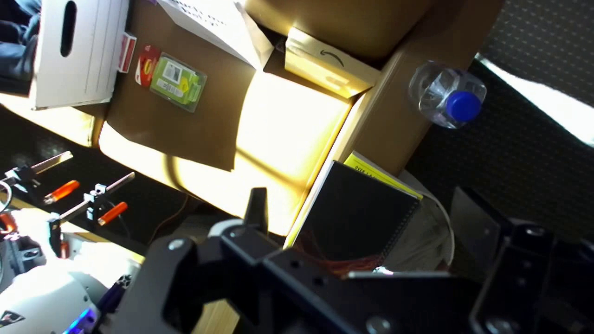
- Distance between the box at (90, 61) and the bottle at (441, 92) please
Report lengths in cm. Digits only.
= 72.2
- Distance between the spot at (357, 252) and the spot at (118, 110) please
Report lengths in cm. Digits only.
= 69.9
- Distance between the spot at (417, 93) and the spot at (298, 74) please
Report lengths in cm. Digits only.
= 39.2
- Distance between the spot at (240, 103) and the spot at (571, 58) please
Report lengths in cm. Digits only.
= 103.7
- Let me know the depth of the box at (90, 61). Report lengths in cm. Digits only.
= 73.6
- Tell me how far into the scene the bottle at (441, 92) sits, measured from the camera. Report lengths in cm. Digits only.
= 37.3
